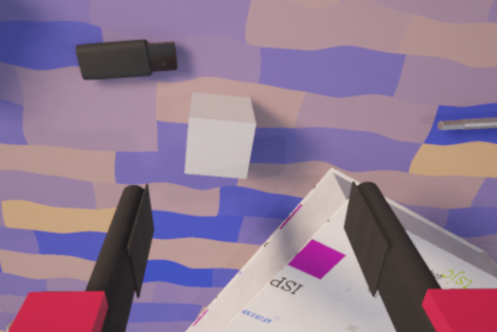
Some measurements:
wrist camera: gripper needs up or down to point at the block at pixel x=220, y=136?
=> up
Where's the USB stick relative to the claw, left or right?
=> left
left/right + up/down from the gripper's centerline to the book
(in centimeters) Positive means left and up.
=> (-4.5, -7.5)
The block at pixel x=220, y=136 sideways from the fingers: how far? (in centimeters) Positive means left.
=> 1.2
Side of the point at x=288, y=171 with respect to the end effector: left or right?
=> right
